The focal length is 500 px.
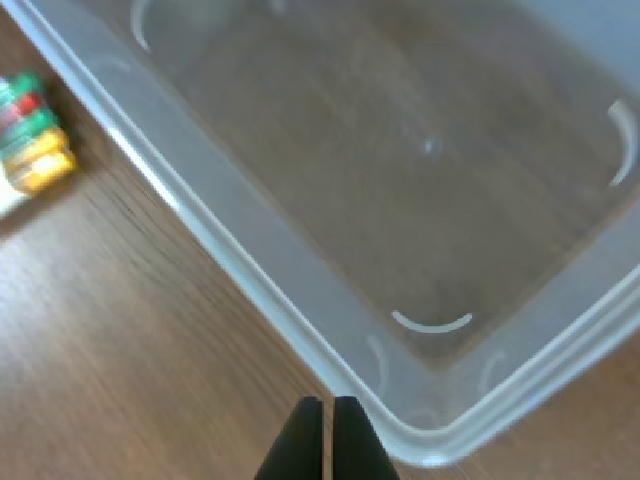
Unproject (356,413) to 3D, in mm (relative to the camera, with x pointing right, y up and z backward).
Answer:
(6, -29, -83)

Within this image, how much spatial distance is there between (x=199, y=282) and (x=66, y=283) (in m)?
0.090

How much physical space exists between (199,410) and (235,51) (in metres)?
0.206

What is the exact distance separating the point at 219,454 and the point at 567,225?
0.710 feet

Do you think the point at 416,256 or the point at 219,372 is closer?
the point at 416,256

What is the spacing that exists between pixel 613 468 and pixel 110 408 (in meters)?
0.264

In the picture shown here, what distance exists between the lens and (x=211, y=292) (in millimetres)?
279

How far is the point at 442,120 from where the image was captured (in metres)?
0.257

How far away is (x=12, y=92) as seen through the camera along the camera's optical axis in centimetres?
30.2

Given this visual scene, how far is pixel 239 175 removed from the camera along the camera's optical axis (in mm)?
282

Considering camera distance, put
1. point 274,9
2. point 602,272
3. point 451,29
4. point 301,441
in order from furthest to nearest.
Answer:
1. point 274,9
2. point 451,29
3. point 602,272
4. point 301,441

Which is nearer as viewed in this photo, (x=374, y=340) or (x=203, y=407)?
(x=374, y=340)

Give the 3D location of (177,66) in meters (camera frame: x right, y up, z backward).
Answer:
(-0.086, 0.105, -0.299)

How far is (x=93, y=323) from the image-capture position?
11.68 inches

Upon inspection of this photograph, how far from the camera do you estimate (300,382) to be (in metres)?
0.262

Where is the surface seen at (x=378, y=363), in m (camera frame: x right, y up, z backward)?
(0.029, -0.061, -0.246)

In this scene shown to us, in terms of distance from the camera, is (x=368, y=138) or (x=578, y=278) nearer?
(x=578, y=278)

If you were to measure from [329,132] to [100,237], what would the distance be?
15.3 cm

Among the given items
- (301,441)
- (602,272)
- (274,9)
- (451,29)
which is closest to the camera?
(301,441)

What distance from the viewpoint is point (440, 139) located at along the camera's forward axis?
25.6 centimetres

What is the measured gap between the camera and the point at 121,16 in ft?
1.025

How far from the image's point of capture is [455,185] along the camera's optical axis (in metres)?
0.252

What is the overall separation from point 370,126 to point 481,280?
3.91 inches
